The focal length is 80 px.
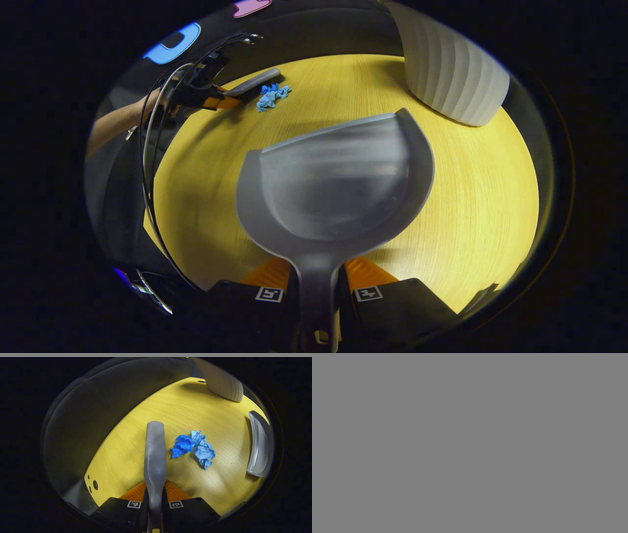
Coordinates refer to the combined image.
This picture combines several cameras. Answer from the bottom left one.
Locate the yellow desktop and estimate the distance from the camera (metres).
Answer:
(136, 454), 0.190 metres

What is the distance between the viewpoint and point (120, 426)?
263 mm

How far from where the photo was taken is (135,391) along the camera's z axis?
9.07 inches

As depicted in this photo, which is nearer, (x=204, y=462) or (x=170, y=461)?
(x=204, y=462)

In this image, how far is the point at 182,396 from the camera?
0.218 metres

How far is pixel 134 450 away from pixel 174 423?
12.9 cm

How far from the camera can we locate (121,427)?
260 millimetres

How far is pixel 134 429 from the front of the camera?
0.228 m

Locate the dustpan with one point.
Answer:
(258, 445)

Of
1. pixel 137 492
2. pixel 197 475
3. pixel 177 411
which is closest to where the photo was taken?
pixel 137 492

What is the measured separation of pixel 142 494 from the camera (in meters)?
0.092

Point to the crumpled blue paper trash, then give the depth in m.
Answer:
(185, 444), 0.129 m

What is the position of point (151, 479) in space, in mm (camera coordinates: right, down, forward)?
(-7, 57, 109)

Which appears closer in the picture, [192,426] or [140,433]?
[192,426]

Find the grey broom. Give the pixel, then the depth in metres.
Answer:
(155, 454), 0.127 metres

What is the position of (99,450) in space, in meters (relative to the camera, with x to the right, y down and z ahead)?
(-0.235, 0.018, 0.267)

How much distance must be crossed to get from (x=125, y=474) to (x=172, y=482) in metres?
0.121

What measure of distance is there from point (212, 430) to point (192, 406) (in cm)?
10.4

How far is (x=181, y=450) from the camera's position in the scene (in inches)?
5.32

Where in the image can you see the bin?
(220, 380)

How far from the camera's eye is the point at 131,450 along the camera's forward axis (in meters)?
0.200

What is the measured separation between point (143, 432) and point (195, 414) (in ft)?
0.508
